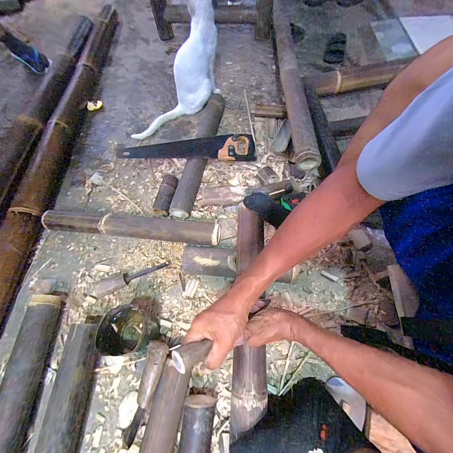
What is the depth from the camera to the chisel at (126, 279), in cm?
59.1
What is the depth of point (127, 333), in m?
0.448
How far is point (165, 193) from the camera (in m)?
0.680
